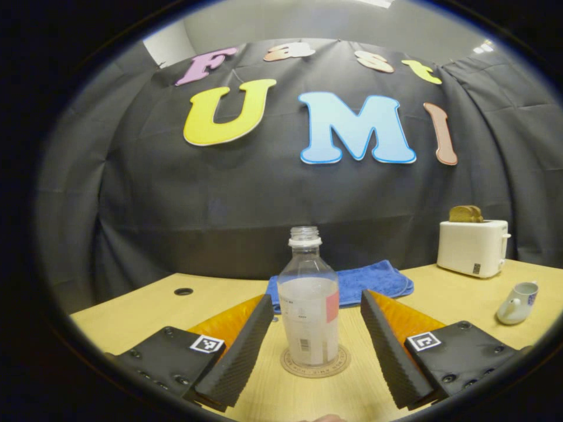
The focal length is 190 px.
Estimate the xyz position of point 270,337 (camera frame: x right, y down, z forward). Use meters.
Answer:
(-0.030, 0.236, 0.244)

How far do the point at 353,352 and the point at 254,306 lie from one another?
0.632 feet

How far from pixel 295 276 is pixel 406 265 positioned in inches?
20.38

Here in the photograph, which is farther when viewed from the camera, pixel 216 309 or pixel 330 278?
pixel 216 309

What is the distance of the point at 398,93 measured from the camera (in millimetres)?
504

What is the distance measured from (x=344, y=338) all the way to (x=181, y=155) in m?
0.721

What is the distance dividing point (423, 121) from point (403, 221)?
0.465 m

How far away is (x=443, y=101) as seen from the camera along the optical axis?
477 mm

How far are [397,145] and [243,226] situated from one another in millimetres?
573

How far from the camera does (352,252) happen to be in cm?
50.3

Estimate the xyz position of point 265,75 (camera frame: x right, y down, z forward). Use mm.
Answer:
(-94, -618, 570)

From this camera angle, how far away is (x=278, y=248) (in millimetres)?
524

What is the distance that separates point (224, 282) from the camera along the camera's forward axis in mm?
511

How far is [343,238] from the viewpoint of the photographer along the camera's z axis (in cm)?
50.6

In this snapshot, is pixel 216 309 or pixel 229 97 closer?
pixel 216 309

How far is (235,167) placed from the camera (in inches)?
21.40

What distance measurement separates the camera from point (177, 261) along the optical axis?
563 millimetres

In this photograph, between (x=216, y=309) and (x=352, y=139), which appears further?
(x=352, y=139)

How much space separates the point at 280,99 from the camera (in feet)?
1.800

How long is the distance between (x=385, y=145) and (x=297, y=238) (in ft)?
1.705

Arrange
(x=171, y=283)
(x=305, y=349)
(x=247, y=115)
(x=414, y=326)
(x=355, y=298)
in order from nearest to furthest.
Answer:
(x=414, y=326), (x=305, y=349), (x=355, y=298), (x=171, y=283), (x=247, y=115)

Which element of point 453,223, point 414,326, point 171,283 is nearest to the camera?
point 414,326

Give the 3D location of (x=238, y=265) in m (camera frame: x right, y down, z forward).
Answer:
(-0.133, 0.184, 0.537)
